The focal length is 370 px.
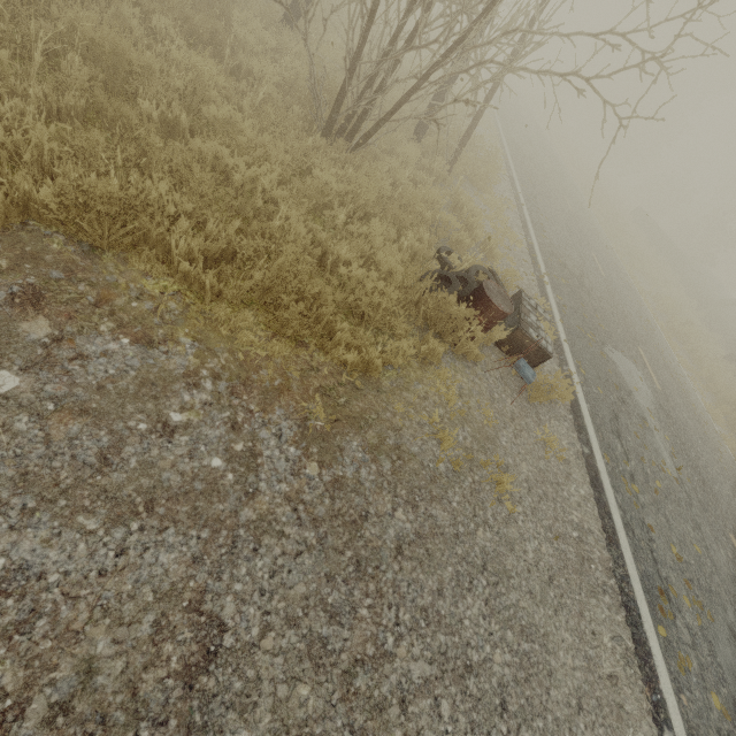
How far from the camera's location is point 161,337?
316 cm

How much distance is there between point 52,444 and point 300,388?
1924 mm

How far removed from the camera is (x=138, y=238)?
341cm

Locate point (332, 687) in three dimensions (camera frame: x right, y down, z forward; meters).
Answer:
(-0.24, 2.15, 2.48)

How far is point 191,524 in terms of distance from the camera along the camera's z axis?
8.46 ft

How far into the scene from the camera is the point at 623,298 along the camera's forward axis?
12.4m

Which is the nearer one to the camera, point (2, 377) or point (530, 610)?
point (2, 377)

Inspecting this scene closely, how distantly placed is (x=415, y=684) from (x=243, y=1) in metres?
10.6

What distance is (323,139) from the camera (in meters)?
5.90

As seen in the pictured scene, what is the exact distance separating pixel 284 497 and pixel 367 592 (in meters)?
0.99

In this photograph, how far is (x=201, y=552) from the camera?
253 cm

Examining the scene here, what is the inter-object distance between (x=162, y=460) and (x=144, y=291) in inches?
62.0

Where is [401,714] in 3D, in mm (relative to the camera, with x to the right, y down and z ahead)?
(234, 2392, 2539)

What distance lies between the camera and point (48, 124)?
144 inches

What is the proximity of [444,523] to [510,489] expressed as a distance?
1.25 metres

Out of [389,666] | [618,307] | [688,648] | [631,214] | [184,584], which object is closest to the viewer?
[184,584]

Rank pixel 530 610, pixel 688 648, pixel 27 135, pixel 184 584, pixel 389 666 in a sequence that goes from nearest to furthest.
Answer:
pixel 184 584, pixel 389 666, pixel 27 135, pixel 530 610, pixel 688 648

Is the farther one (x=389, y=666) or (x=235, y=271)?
(x=235, y=271)

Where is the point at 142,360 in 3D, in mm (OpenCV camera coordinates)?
(-1825, -60, 2973)
